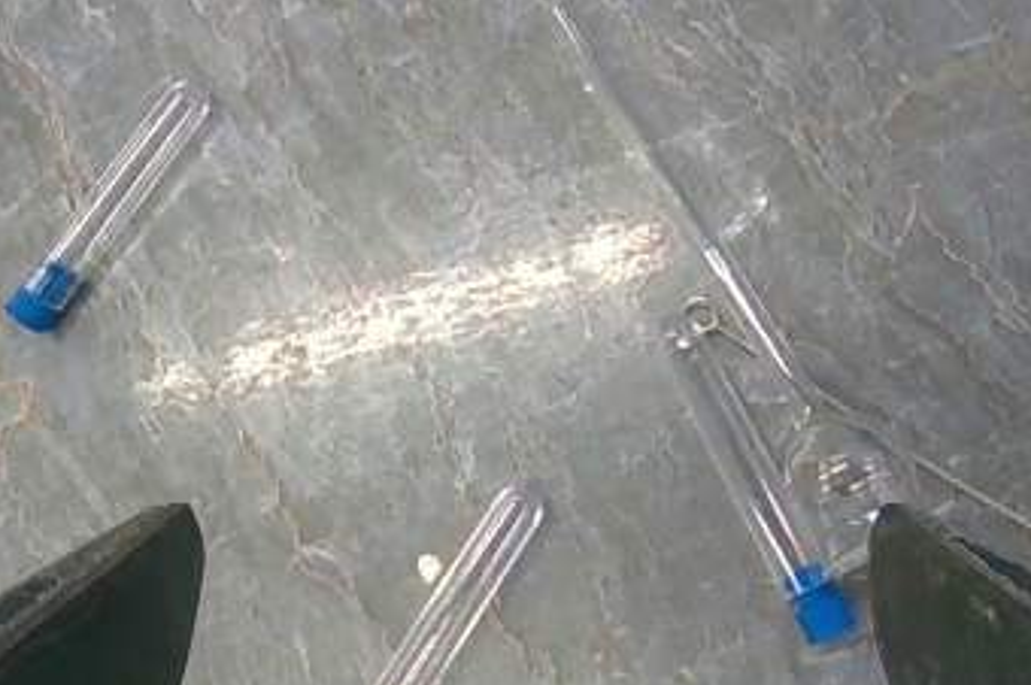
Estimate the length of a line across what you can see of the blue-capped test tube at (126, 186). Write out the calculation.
Real span: about 8.5 cm
Endpoints: (23, 326), (198, 90)
Apparent span = sqrt((198 - 23)^2 + (326 - 90)^2) = 294 px
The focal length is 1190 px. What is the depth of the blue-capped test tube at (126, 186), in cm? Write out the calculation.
Distance from the camera = focal length * real span / apparent span = 1190 * 8.5 / 294 = 34.4 cm
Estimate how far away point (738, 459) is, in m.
0.300
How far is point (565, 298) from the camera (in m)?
0.316
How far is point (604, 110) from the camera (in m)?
0.323
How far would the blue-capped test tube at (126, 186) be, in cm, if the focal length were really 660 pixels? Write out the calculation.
Distance from the camera = focal length * real span / apparent span = 660 * 8.5 / 294 = 19.1 cm
